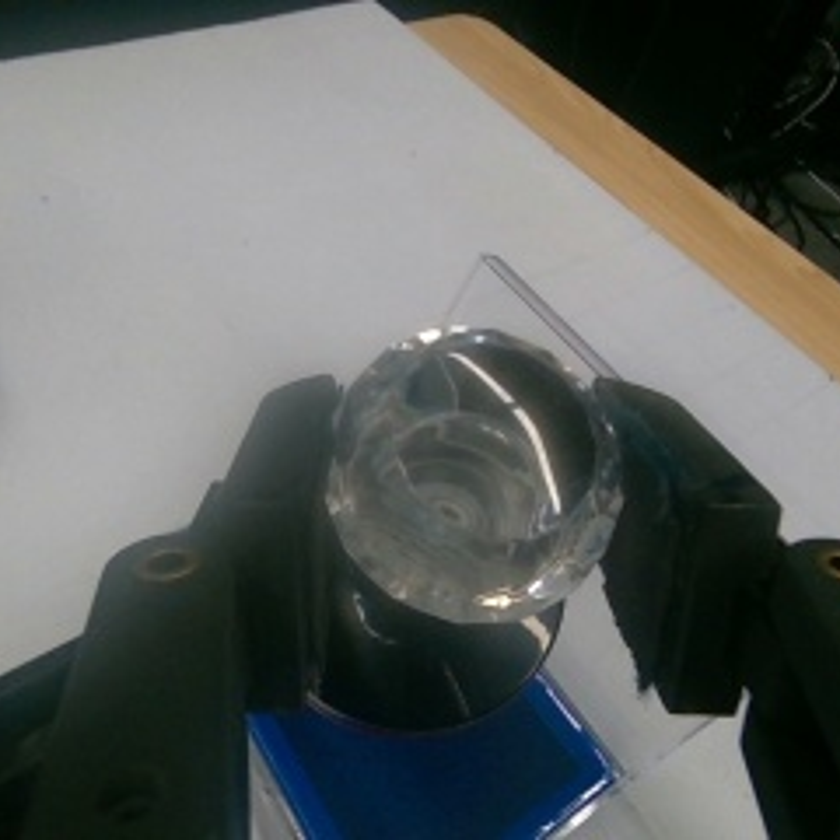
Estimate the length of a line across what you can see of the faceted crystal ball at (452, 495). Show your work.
Real size ≈ 3.6 cm
Opposite edges: (371, 577), (573, 374)
Apparent size = √((573 - 371)² + (577 - 374)²) = 286 px
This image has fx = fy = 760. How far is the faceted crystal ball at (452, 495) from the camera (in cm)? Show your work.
Depth = focal length · real size / apparent size = 760 · 3.6 / 286 = 9.6 cm
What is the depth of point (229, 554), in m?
0.07
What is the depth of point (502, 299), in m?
0.23
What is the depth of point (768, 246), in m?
0.45
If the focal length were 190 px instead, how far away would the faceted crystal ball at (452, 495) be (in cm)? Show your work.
Depth = focal length · real size / apparent size = 190 · 3.6 / 286 = 2.4 cm
